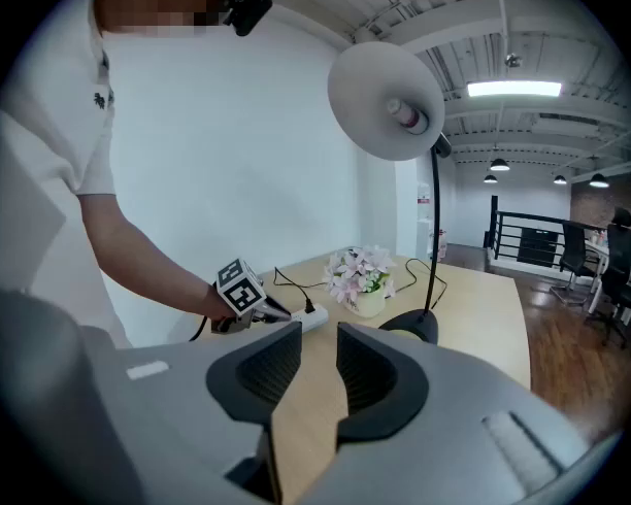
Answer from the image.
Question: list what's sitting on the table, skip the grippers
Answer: potted flowers, lamp, power strip, cables

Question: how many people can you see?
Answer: one

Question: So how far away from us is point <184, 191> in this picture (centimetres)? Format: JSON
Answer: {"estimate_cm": 52.9}

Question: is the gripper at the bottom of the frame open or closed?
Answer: open

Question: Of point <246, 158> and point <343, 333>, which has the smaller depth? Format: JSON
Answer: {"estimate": "point <343, 333>"}

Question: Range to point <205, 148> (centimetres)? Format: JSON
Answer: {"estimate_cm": 54.0}

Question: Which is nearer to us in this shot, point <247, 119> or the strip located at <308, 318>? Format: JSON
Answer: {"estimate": "strip located at <308, 318>"}

